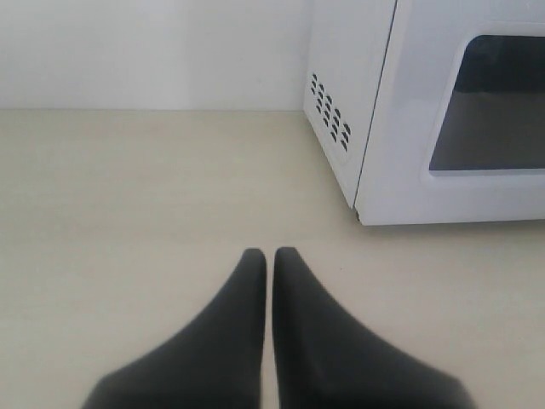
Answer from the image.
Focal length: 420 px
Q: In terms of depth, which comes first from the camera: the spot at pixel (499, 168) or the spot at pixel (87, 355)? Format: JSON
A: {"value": "spot at pixel (87, 355)"}
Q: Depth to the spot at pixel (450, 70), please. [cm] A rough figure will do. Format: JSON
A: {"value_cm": 33}
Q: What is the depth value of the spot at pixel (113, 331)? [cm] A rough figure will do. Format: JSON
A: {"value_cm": 31}
